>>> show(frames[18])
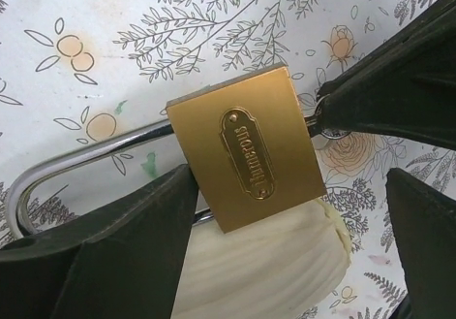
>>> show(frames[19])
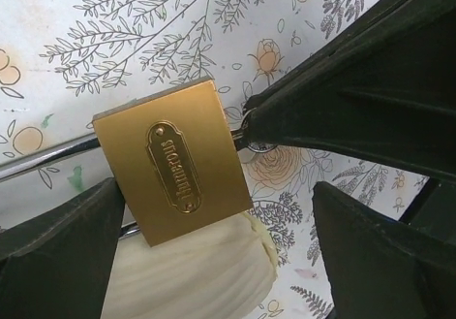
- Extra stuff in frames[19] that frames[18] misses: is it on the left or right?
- Right.
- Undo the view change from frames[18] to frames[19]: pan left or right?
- Left.
